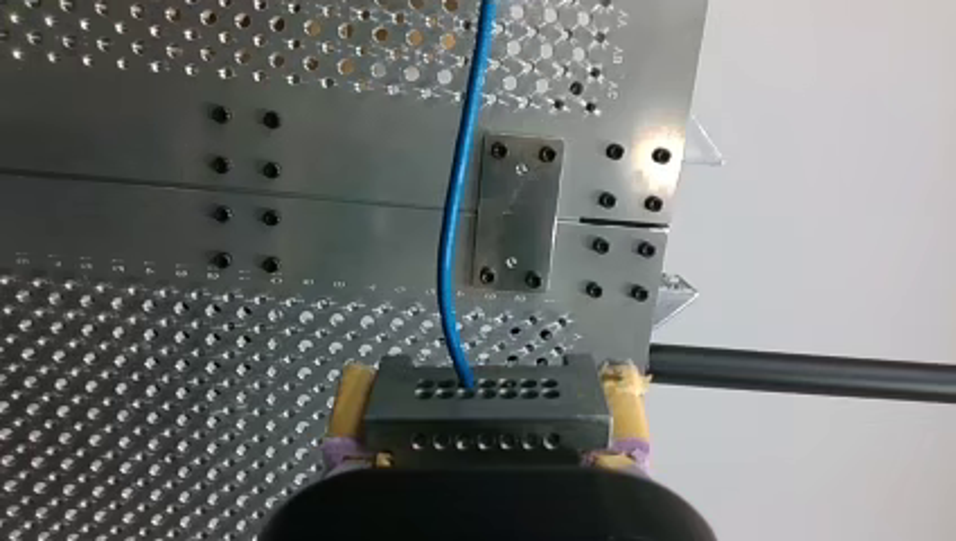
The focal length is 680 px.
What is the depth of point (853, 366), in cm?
50.3
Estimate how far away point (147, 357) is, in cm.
44.2
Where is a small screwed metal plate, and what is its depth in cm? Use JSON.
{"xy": [519, 215], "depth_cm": 42.9}
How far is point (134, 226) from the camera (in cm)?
42.1
